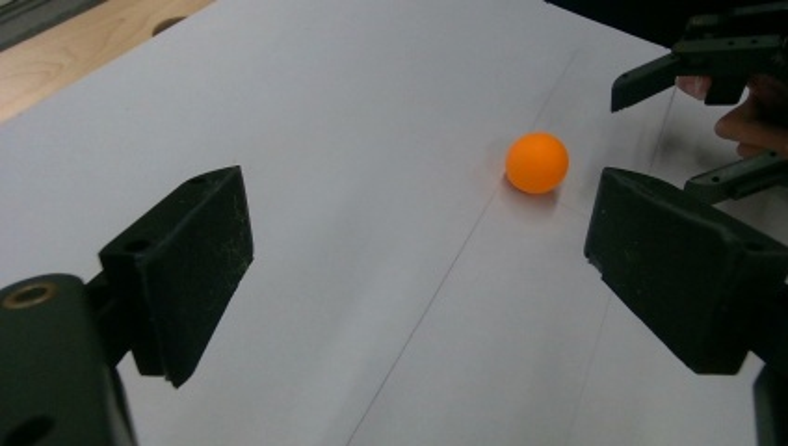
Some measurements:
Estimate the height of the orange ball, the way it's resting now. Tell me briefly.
Its top is 1.5 in up.
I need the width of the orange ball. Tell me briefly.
Just about 1.5 in.
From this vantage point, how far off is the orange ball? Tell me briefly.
Its depth is about 10.0 in.
